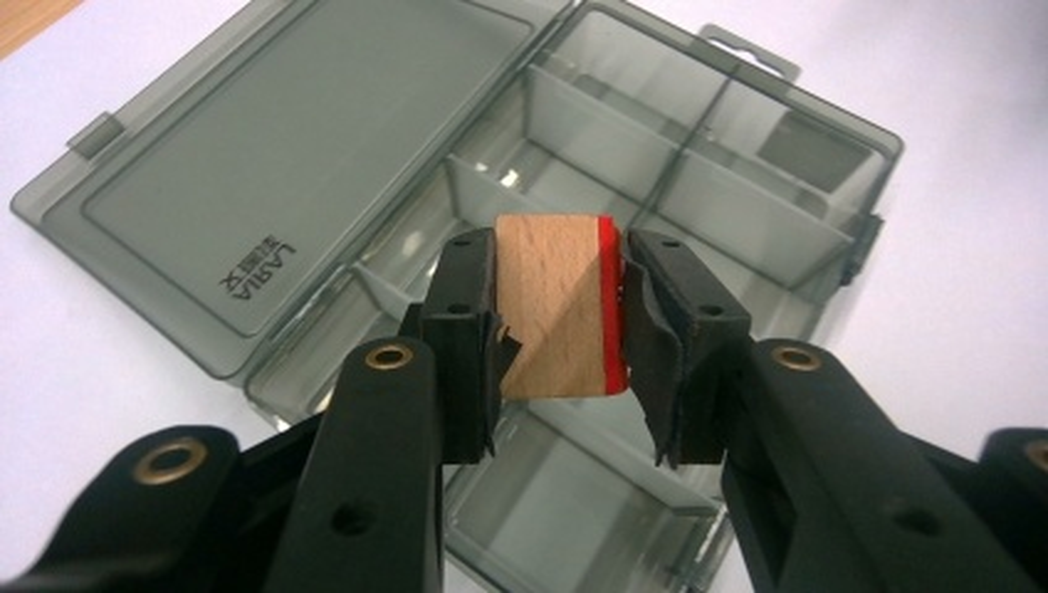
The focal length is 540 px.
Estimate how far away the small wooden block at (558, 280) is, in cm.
9.3
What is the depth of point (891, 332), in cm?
20.2
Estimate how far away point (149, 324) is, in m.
0.180
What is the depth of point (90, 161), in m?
0.215
